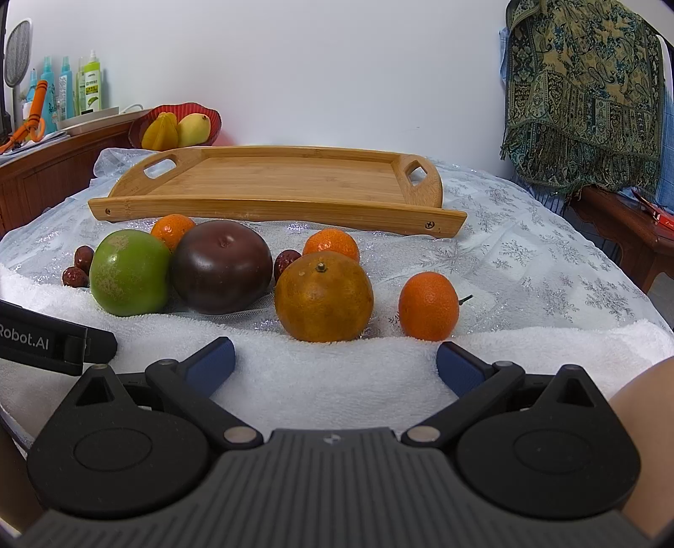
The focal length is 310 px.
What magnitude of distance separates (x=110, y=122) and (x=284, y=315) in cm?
68.9

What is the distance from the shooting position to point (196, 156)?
45.5cm

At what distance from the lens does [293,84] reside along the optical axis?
68.2 cm

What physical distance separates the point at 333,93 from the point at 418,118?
0.730ft

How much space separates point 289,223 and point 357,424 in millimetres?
180

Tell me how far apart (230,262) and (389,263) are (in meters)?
0.118

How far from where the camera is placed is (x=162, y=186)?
350 millimetres

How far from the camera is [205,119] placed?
0.565 metres

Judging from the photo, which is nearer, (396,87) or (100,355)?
(100,355)

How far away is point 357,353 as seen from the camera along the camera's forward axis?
151 mm

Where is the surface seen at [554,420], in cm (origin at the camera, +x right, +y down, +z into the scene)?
(5.0, 3.4, 5.2)

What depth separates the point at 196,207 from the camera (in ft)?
0.864

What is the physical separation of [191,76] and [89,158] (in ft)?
1.215

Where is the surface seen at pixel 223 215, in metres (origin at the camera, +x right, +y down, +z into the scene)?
(-0.097, -0.047, 0.266)

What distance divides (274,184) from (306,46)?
1.712ft

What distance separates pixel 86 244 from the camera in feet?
0.801

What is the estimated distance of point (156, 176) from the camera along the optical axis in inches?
14.58

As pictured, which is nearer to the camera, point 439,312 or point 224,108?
point 439,312

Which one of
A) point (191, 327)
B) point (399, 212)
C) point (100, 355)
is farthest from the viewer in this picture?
point (399, 212)

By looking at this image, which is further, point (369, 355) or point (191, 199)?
point (191, 199)

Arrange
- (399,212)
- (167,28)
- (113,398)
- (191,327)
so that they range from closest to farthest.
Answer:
(113,398) → (191,327) → (399,212) → (167,28)

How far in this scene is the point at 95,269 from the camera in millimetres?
149

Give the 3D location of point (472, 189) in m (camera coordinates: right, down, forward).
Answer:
(0.212, -0.120, 0.433)
